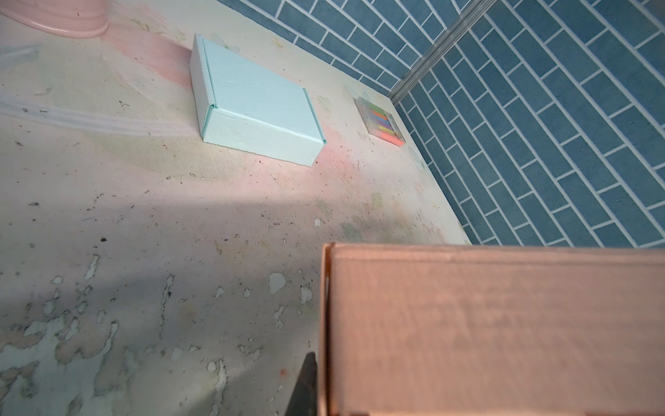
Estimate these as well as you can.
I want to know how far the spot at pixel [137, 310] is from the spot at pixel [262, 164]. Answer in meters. 0.189 m
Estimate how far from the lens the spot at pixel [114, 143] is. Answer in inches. 7.8 in
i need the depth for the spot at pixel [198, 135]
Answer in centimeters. 25.3 cm
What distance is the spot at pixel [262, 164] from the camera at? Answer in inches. 11.5 in
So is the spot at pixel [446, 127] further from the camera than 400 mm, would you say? yes
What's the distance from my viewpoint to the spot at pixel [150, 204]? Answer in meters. 0.195 m
